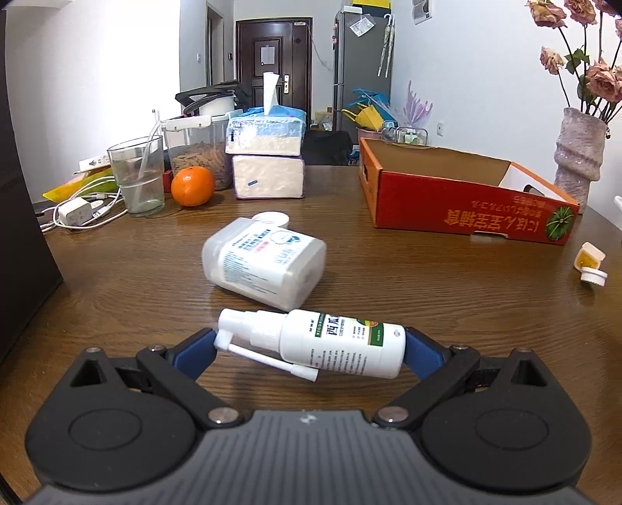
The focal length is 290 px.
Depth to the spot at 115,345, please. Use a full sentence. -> The camera sees the spot at 115,345 at a depth of 7.0 inches.
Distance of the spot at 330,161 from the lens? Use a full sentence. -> From the look of it, the spot at 330,161 is 63.0 inches from the camera.
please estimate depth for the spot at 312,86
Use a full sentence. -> From the viewpoint of this photo, the spot at 312,86 is 154.4 inches away.
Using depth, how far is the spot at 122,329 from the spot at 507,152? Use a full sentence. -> Taking depth into account, the spot at 122,329 and the spot at 507,152 are 56.2 inches apart.
